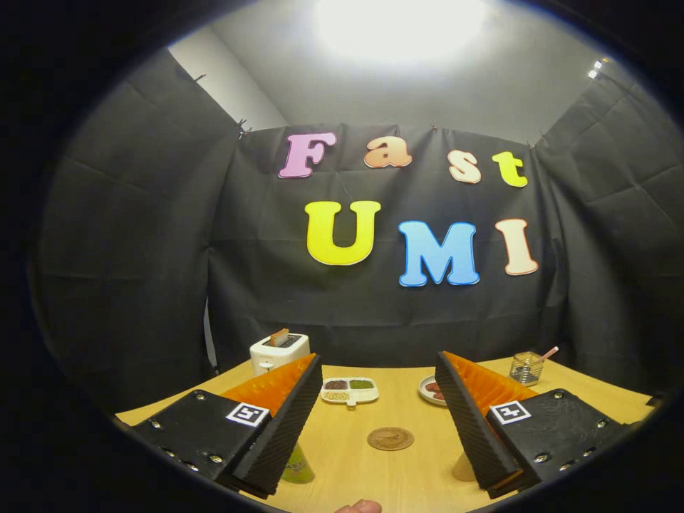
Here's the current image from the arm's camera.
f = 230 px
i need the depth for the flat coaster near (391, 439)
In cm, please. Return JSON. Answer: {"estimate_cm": 31.0}
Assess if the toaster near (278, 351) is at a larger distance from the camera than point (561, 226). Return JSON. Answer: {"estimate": false}
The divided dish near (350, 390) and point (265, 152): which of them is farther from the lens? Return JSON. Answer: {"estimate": "point (265, 152)"}
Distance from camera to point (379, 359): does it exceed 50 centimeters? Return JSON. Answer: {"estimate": true}
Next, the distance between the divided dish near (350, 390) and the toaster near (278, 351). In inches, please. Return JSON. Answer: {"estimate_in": 9.4}
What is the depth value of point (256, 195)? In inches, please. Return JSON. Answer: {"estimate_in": 38.9}
